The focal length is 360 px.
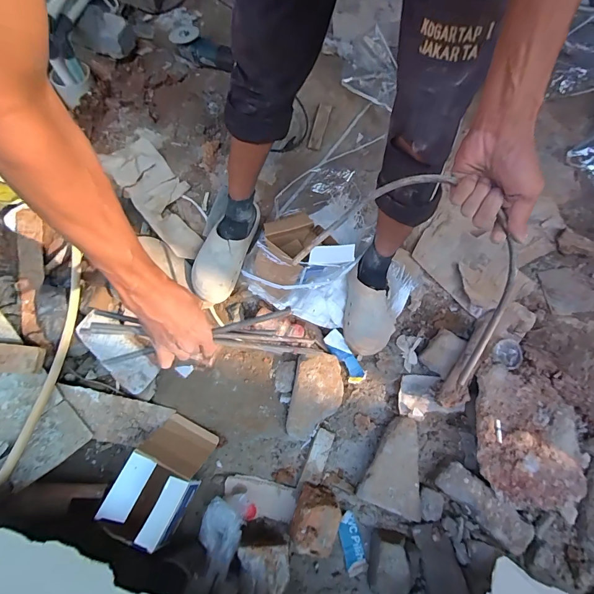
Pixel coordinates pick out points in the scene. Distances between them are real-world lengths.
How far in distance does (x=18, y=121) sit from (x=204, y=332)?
30.4 centimetres

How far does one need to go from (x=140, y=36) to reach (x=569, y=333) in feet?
4.86

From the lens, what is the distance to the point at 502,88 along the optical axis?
373 millimetres

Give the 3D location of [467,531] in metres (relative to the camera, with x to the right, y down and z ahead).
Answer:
(0.358, 0.494, 0.767)

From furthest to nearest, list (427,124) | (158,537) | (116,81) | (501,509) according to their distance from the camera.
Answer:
(116,81) > (501,509) > (158,537) > (427,124)

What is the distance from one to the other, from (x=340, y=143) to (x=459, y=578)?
1085mm

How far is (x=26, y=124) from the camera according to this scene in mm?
270

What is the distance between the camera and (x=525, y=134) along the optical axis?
374 mm

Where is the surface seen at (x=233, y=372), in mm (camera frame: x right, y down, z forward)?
(-151, 179, 867)

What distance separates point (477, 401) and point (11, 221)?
120.3 centimetres

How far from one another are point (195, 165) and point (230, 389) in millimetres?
615

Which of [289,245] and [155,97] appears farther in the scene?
[155,97]

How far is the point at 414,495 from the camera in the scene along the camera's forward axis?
0.77 meters

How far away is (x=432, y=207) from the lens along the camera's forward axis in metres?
0.68

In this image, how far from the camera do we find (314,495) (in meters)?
0.75

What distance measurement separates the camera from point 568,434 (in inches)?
32.06

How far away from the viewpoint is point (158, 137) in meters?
1.02

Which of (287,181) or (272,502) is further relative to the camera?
(287,181)

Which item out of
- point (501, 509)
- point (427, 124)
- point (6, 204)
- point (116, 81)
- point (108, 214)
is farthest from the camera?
point (116, 81)

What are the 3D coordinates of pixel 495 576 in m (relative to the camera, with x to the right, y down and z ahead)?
(0.326, 0.459, 0.597)

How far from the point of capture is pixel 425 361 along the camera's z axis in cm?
89.7

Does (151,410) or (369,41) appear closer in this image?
(151,410)

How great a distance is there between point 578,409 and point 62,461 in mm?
1159
